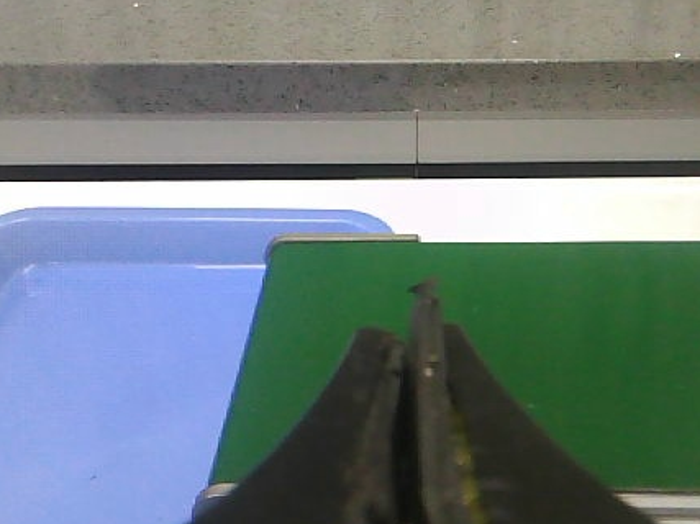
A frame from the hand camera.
Pixel column 282, row 184 vs pixel column 190, row 406, which is nearer the lens?
pixel column 190, row 406
what depth is pixel column 627, row 413 at
I need it in centimeters.
31.7
How far away from the viewer does pixel column 145, row 241 sit in centimeters?
51.2
How far is pixel column 376, row 334 to pixel column 104, row 264 in centimeters?
43.7
